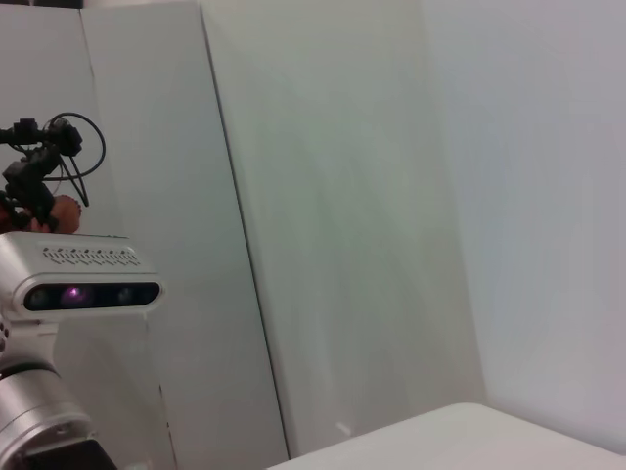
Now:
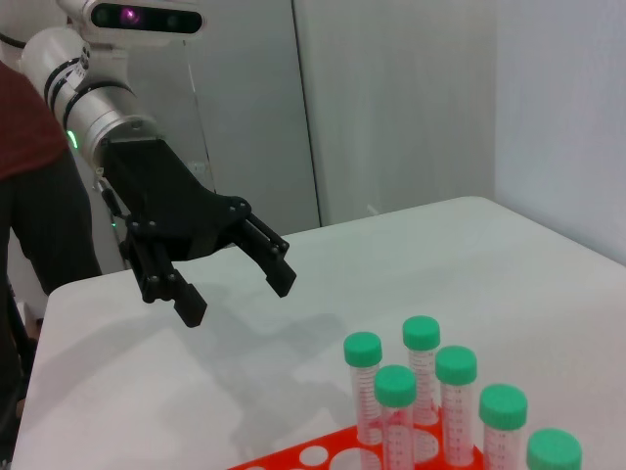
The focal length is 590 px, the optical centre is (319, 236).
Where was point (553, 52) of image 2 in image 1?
[528, 234]
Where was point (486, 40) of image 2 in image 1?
[443, 239]
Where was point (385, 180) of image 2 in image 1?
[357, 395]
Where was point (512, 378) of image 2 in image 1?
out of view
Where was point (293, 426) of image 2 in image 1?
out of view
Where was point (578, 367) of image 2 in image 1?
out of view
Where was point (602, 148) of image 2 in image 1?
[611, 331]
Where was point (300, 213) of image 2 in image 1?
[266, 443]
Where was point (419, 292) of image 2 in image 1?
out of view
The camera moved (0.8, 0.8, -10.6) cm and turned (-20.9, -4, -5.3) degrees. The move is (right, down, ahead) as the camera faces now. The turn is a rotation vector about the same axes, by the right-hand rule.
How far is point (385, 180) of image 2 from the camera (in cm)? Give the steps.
Match in image 1: (357, 395)
Lens distortion: small
With the camera's turn undone = (357, 395) rotated by (20.9, 4, 5.3) degrees = (393, 181)
Disparity in x = 393 − 385 = 8 px, too small to triangulate
Estimated depth ≈ 178.2 cm
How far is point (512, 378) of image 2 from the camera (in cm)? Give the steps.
Match in image 1: out of view, so can't triangulate
Estimated depth ≈ 50.5 cm
